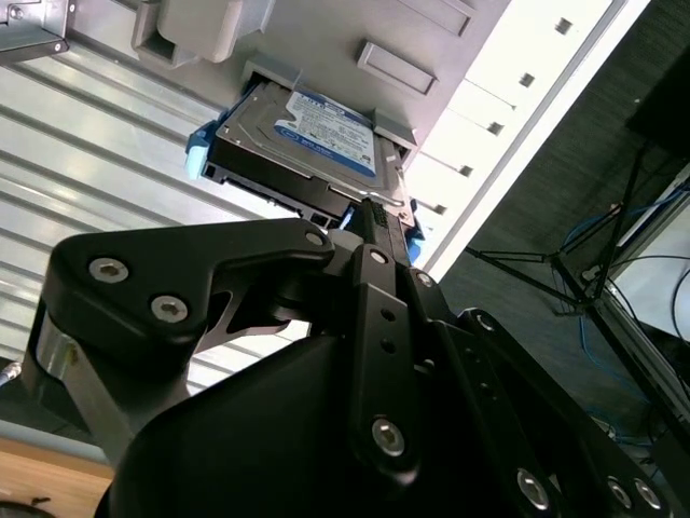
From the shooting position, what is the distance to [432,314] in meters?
0.11

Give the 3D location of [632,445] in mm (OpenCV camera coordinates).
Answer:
(1257, 822, 1837)

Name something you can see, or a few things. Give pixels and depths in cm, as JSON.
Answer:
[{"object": "disk", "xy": [313, 140], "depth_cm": 22.6}]

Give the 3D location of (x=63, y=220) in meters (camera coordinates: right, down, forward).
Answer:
(-0.254, -0.032, 0.383)

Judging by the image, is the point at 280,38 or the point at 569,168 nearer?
the point at 280,38

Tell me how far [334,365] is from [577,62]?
1.062 ft

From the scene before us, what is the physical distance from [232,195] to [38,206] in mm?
176

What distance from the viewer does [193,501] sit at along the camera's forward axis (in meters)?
0.05

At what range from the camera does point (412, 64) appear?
0.976 ft

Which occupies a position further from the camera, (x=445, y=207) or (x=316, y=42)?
(x=445, y=207)

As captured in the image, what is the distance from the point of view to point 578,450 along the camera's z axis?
84 millimetres

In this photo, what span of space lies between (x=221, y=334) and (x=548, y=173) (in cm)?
126.4

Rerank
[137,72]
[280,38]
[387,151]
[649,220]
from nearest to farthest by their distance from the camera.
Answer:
[387,151], [280,38], [137,72], [649,220]

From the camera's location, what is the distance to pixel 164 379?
0.242 ft

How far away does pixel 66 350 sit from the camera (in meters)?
0.07

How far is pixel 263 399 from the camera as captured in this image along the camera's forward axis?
69 mm

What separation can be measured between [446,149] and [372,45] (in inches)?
3.98

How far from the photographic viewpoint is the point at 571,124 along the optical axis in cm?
110.7
